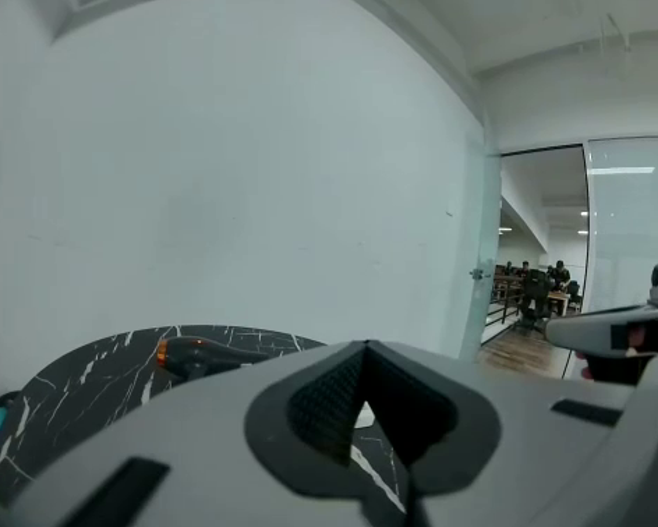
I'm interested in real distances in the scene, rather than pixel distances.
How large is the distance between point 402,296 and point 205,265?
98.4cm

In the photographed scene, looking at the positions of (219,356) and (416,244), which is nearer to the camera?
(219,356)

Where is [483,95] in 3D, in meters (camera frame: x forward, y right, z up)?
(1.591, 1.749, 1.954)

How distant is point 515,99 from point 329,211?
2502 millimetres

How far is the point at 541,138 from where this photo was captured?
3.958 ft

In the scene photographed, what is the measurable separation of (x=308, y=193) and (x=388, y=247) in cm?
50.4

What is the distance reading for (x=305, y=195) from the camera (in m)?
0.80

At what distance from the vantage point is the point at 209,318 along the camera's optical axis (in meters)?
0.68

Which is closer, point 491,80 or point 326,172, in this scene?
point 326,172

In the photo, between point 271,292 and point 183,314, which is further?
point 271,292

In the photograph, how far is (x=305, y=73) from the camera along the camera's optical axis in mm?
691

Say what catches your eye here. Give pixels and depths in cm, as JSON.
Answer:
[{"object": "dryer", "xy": [200, 357], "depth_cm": 36.9}]

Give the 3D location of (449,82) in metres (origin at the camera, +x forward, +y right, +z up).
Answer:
(1.209, 0.975, 1.519)

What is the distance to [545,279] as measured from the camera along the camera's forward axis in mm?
2607

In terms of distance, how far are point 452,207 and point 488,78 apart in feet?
6.46

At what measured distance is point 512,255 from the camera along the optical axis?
3420mm

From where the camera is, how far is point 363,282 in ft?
3.29

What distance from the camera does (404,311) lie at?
119.9 centimetres
